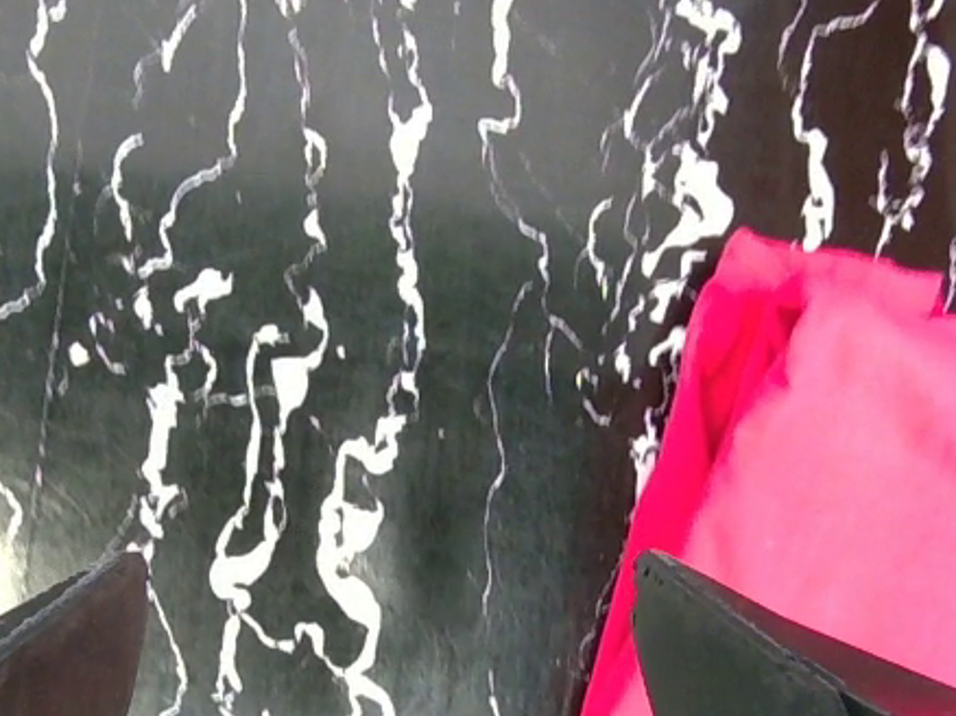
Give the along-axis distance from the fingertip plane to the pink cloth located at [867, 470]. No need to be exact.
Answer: 10 cm
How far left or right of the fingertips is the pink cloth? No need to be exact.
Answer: right by 16 cm
